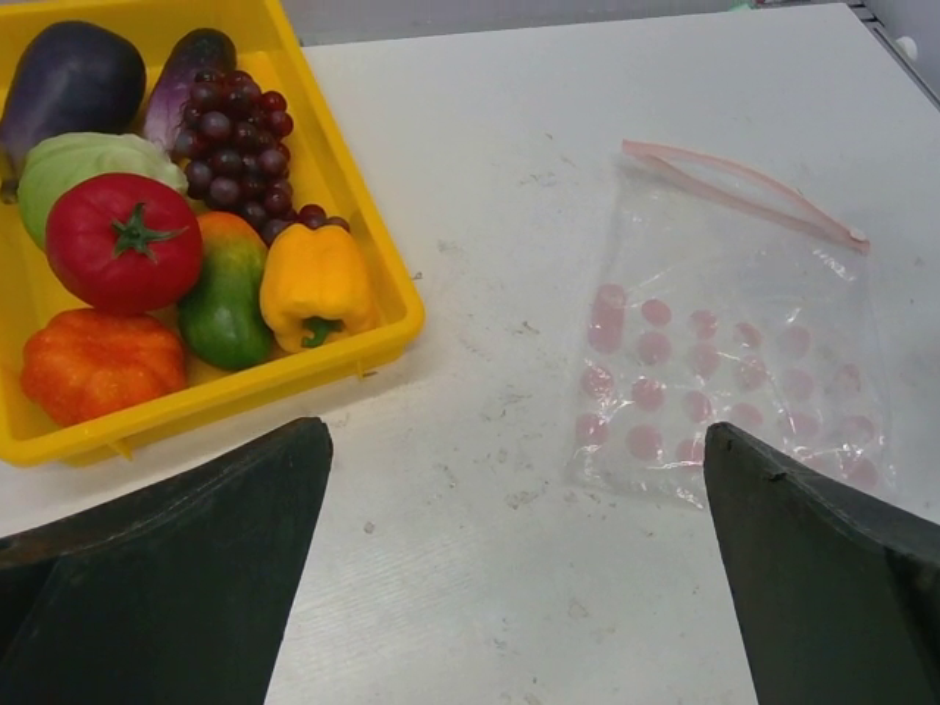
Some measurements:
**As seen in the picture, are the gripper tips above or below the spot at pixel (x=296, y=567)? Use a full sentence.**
In the picture, the gripper tips are above the spot at pixel (x=296, y=567).

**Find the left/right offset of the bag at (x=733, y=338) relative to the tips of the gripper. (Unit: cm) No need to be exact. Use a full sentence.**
Centering the tool tip on the bag at (x=733, y=338) calls for a sideways translation of 17 cm right.

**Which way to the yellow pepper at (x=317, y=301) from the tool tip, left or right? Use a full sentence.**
The yellow pepper at (x=317, y=301) is positioned to the gripper's left.

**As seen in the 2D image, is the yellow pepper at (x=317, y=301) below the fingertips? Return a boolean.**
False.

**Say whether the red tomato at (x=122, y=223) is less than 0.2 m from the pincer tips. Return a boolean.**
false

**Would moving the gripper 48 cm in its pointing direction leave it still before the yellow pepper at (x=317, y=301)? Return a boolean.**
false

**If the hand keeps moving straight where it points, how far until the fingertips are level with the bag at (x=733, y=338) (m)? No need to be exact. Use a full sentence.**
Projected onto the approach axis, the distance from the fingertips to the bag at (x=733, y=338) comes to 0.27 m.

